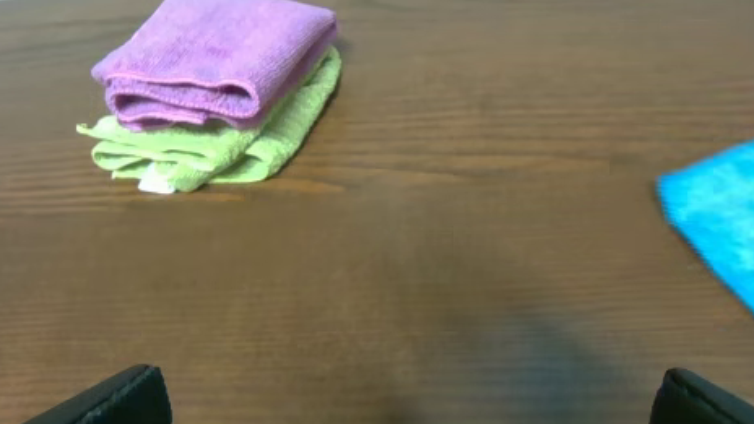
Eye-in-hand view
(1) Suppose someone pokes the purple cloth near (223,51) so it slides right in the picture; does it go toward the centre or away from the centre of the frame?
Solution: Toward the centre
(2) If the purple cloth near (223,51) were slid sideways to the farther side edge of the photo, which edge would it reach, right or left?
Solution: Right
